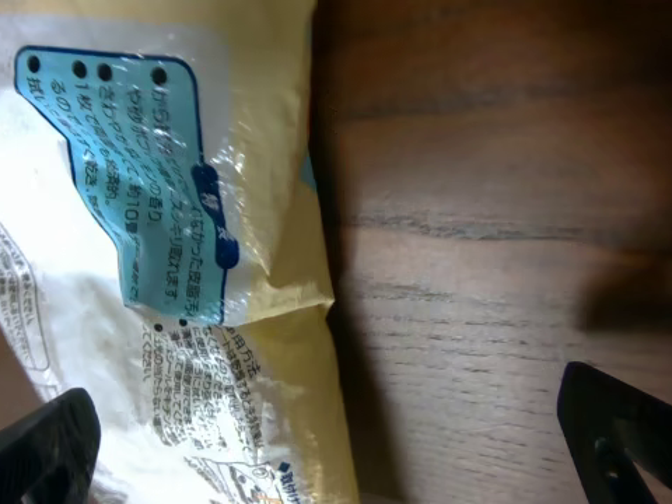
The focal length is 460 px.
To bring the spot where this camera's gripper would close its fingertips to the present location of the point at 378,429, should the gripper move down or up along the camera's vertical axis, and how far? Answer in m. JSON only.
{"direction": "down", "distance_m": 0.023}

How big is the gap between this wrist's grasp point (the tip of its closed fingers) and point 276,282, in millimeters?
29

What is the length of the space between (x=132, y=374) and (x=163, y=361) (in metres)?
0.011

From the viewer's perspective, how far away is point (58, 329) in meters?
0.117

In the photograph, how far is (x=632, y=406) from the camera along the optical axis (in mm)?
77

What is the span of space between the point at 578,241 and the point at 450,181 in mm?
30

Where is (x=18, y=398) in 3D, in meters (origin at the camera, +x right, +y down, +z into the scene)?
(-0.186, 0.086, 0.255)

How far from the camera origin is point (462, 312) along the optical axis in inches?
4.60

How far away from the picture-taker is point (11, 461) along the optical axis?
68 mm

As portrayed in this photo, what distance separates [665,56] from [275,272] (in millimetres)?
81

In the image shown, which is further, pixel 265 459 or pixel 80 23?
pixel 265 459

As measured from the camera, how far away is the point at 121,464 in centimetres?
13.1

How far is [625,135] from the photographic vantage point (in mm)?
87

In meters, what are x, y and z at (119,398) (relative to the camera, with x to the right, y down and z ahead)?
(-0.057, 0.039, 0.117)

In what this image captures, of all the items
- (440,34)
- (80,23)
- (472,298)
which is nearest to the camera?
(80,23)

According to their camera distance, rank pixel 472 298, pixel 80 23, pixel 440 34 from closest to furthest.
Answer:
1. pixel 80 23
2. pixel 440 34
3. pixel 472 298

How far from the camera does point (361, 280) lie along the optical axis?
12.4cm

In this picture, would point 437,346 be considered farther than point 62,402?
Yes

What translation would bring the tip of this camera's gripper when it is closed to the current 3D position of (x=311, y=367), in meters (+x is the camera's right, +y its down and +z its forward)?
(-0.002, -0.004, 0.026)

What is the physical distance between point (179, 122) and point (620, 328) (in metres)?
0.101

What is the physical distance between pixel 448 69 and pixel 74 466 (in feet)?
0.353

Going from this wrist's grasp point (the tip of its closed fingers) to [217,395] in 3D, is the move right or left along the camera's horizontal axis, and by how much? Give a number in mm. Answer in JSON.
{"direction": "left", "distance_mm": 23}

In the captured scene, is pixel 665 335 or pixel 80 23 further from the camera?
pixel 665 335

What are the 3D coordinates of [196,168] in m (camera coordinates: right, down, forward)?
(-0.025, -0.015, 0.080)

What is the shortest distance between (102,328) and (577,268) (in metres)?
0.113

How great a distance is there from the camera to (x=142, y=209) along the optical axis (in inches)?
3.59

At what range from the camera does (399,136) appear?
10.3cm
